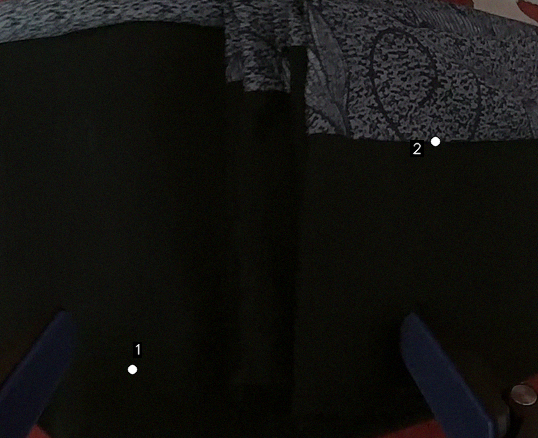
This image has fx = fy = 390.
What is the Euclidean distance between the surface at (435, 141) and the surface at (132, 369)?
~13.4cm.
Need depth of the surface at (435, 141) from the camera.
~13.1cm.
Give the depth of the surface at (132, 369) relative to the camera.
~12.2cm.
